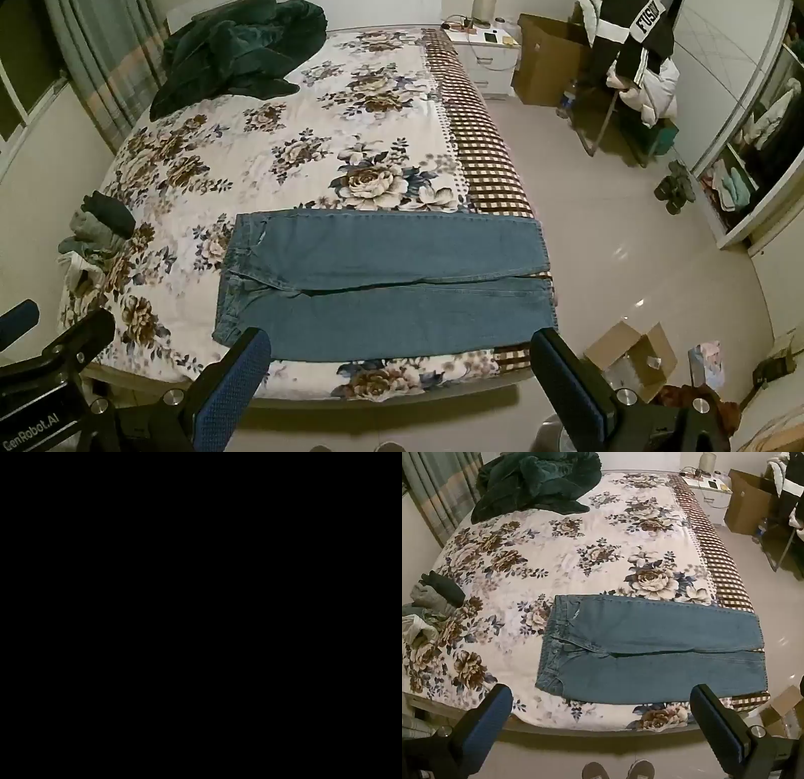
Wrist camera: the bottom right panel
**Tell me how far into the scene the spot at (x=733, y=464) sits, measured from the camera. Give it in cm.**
147.5 centimeters

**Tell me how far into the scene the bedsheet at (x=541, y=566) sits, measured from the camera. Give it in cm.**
96.5 centimeters

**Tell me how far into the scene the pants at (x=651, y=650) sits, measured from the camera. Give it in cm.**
72.1 centimeters

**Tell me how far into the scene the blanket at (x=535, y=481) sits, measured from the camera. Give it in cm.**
113.5 centimeters

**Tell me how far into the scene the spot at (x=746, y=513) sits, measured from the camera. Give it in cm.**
156.7 centimeters

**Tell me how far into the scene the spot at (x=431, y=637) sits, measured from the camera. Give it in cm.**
76.7 centimeters

